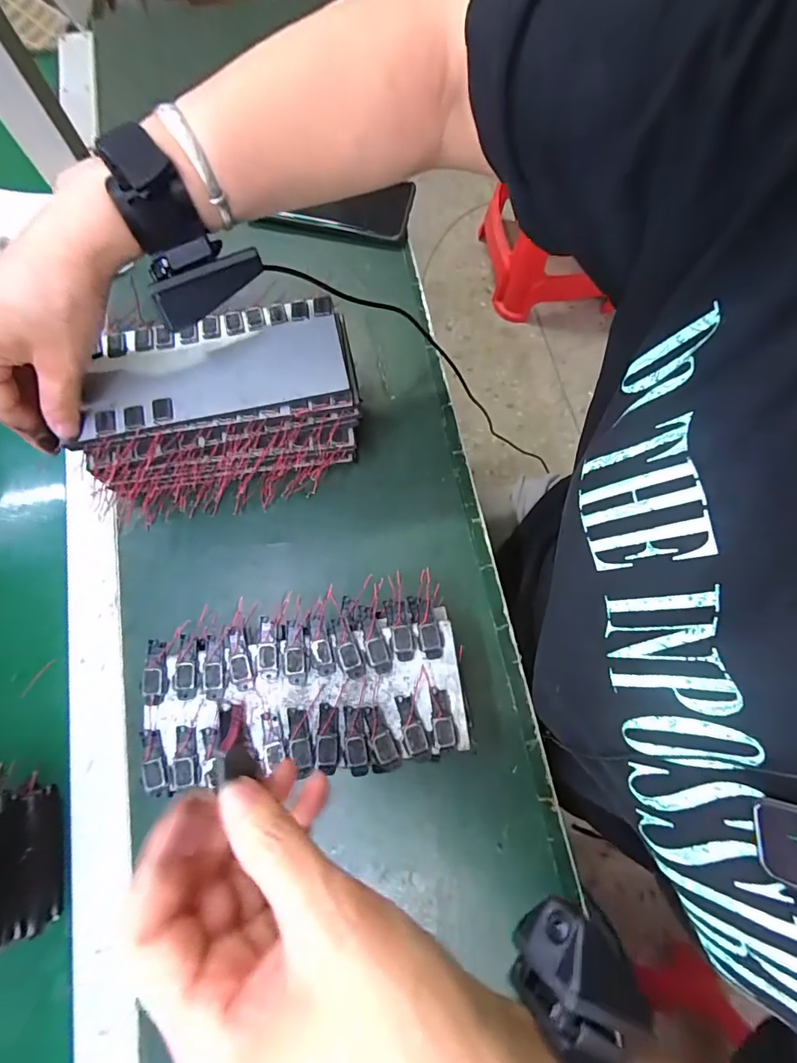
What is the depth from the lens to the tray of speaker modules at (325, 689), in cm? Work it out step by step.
Edges: (142, 718), (459, 667)
Actual size parallel to the image plane ≈ 20.7 cm
Size in pixels = √((459 - 142)² + (718 - 667)²) = 321 px
Focal length ≈ 460 px
Depth = focal length · actual size / size in pixels = 460 · 20.7 / 321 = 29.7 cm
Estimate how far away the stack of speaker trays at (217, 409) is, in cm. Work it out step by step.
Edges: (74, 446), (359, 395)
Actual size parallel to the image plane ≈ 22.5 cm
Size in pixels = √((359 - 74)² + (446 - 395)²) = 290 px
Depth = focal length · actual size / size in pixels = 460 · 22.5 / 290 = 35.7 cm
